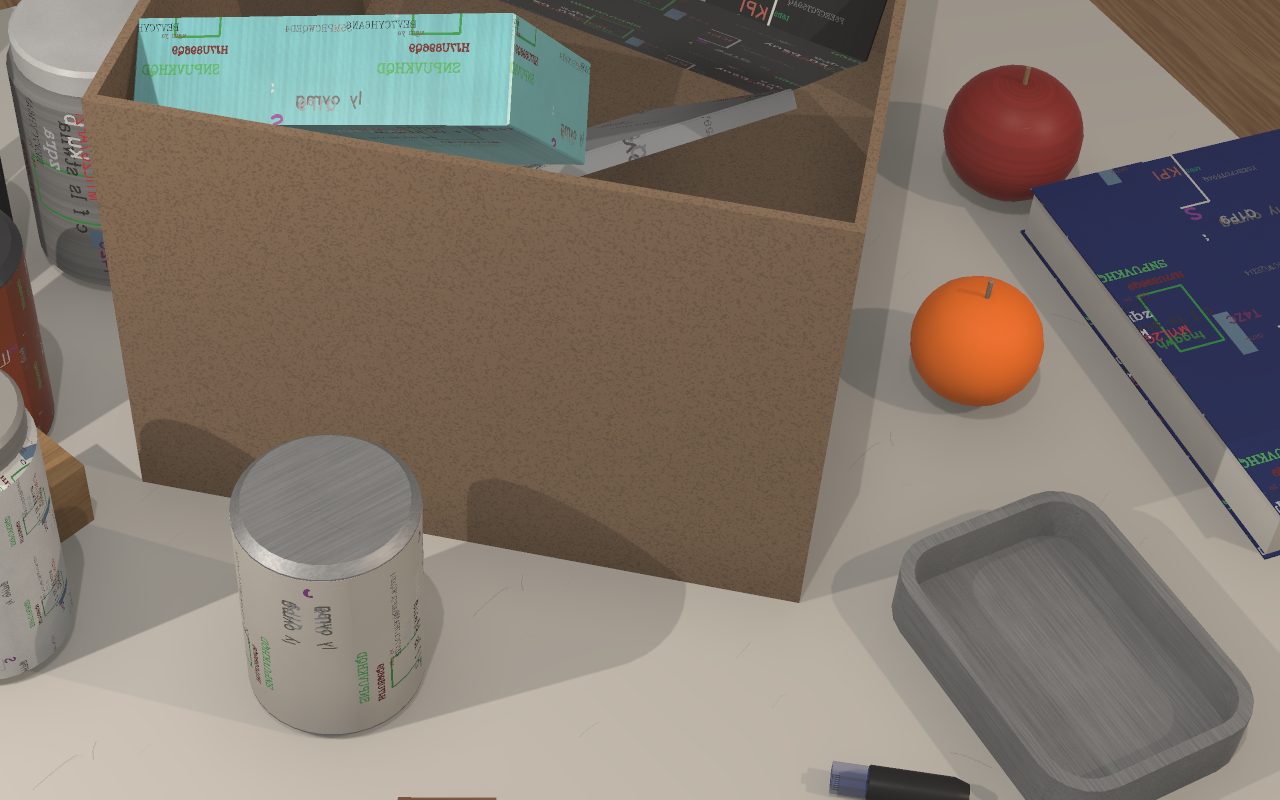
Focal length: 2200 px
Which would the camera see as farther away: the can @ (330, 582) or the tray @ (1070, 653)? Reply in plain English.
=> It would be the tray.
what depth is the box @ (379, 80) at
No need to be exact. Reply in plain English.
=> About 0.84 m.
Figure out whether the plug @ (894, 783) or the point at (1256, 37) is nearer the camera. Reply in plain English.
=> The plug @ (894, 783) is nearer.
Please compute the straight-line distance between the box @ (379, 80) and the tray @ (1070, 653). No need to be exact. Reply in plain English.
=> Somewhere around 0.39 m.
Could you estimate how far the point at (350, 513) is from the camera? No need to be exact. Reply in plain English.
=> The camera is 0.85 m from the point at (350, 513).
